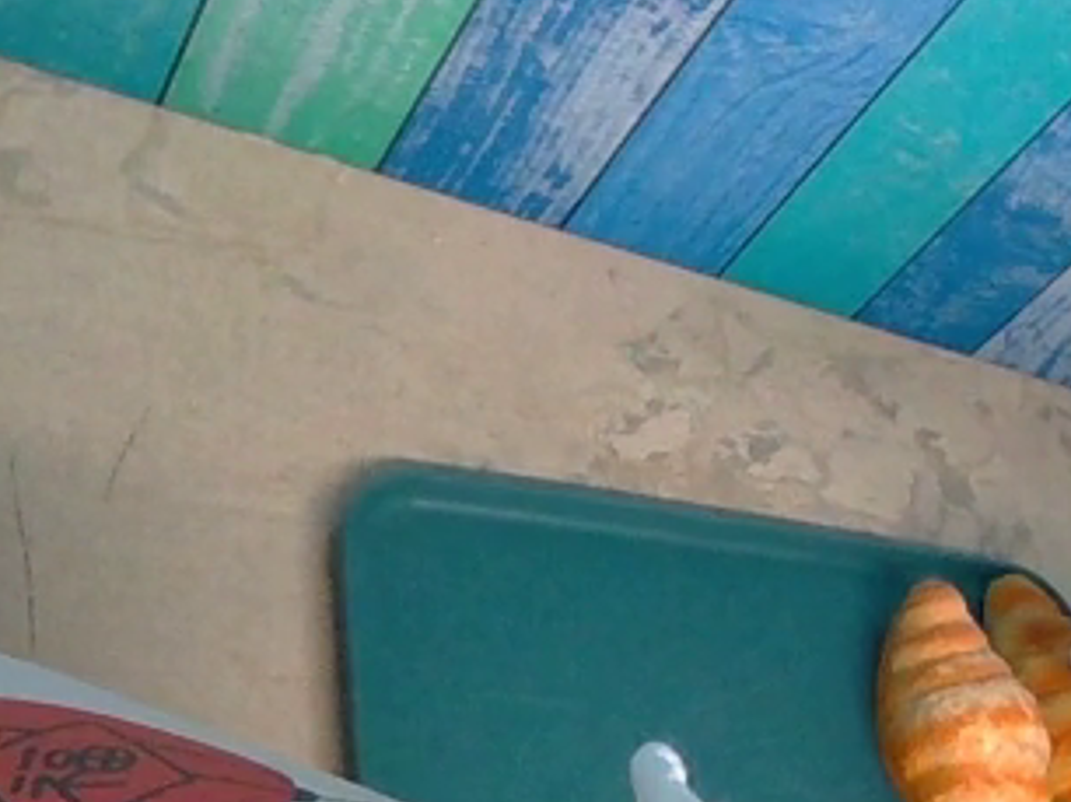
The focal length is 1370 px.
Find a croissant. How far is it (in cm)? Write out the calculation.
Pixel: (957, 716)
Opposite edges: (902, 790), (1040, 722)
Apparent size = sqrt((1040 - 902)^2 + (790 - 722)^2) = 154 px
Physical size: about 6.1 cm
Distance from the camera = focal length * physical size / apparent size = 1370 * 6.1 / 154 = 54.3 cm
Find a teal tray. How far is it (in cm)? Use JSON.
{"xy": [544, 628], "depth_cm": 48.9}
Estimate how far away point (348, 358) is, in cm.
51.1
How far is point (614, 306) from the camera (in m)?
0.62
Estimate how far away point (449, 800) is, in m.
0.43
